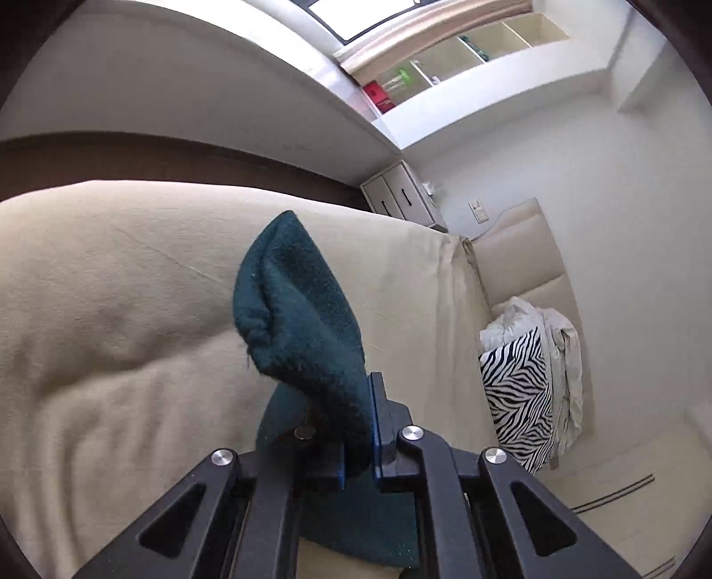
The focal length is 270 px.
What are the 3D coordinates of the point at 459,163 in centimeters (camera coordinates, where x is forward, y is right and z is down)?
(176.3, 78.9, -110.4)

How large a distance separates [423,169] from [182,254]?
7.022ft

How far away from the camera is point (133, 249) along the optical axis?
0.107 metres

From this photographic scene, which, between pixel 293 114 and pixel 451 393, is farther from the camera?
pixel 293 114

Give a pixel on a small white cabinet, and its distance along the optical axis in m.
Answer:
(395,196), 1.627 m

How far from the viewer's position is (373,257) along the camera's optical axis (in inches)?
13.69

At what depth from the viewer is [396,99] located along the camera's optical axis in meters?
1.556

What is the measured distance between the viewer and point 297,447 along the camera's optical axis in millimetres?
71

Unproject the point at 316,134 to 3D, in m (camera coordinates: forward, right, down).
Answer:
(1.057, -0.180, -0.794)

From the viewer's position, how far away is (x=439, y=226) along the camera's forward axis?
5.296ft

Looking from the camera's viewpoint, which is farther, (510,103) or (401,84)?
(401,84)

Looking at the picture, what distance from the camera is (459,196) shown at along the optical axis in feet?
5.969

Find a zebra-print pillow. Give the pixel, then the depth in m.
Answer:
[520, 392], 0.742 m

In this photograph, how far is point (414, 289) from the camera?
43.1 cm

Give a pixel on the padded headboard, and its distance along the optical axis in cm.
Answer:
(520, 254), 152.7 cm

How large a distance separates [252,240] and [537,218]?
1.935 meters

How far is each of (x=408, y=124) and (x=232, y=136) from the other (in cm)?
119.6

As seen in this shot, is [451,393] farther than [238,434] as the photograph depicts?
Yes

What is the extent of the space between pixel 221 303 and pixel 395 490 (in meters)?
0.136

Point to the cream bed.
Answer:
(111, 311)

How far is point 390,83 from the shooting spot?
152.5 cm
